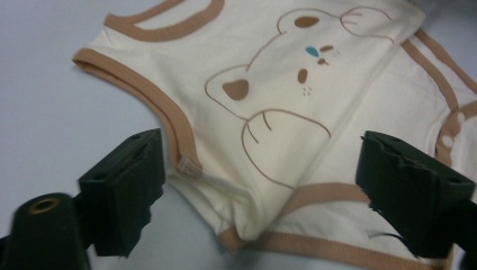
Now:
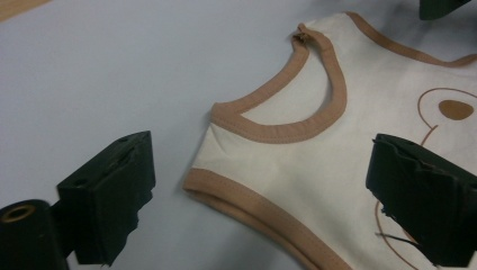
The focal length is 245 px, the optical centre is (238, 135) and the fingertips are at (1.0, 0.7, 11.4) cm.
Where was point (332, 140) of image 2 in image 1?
[197, 40]
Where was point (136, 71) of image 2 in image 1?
out of view
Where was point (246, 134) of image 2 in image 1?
[132, 35]
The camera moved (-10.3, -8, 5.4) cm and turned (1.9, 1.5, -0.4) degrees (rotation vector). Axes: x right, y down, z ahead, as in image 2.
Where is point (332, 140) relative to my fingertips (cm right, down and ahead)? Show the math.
In image 1: (197, 40)
Lens distortion: small
With the camera's turn undone = (197, 40) rotated by (-1.9, -1.5, 0.4) degrees = (192, 49)
Parallax in x = 192 - 332 = -140 px
Pixels from centre = 192 - 238 = -46 px
Depth = (focal length * move right - pixels from centre * move ahead) / parallax = (245 * (-10.3) - (-46) * 5.4) / (-140) = (-2523.5 - (-248.4)) / (-140) = -2275.1 / (-140) = 16.3 cm
Right of the camera = (x - centre x) * depth / focal length = (332 - 238) * 16.3 / 245 = 6.3 cm
Down from the camera = (y - centre y) * depth / focal length = (140 - 135) * 16.3 / 245 = 0.3 cm
Offset = (right, down, depth) - fingertips = (6.3, 0.3, 16.3) - (1.0, 0.7, 11.4) = (5.3, -0.4, 4.9) cm
If I closed now, would that point be between the fingertips? no
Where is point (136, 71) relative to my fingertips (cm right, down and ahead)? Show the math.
In image 1: out of view, so can't triangulate
Estimated depth ~ 18.0 cm
Right of the camera = (x - centre x) * depth / focal length = (136 - 238) * 18.0 / 245 = -7.5 cm
Down from the camera = (y - centre y) * depth / focal length = (71 - 135) * 18.0 / 245 = -4.7 cm
Offset = (right, down, depth) - fingertips = (-7.5, -4.7, 18.0) - (1.0, 0.7, 11.4) = (-8.5, -5.4, 6.6) cm
If I closed now, would that point be between the fingertips? no
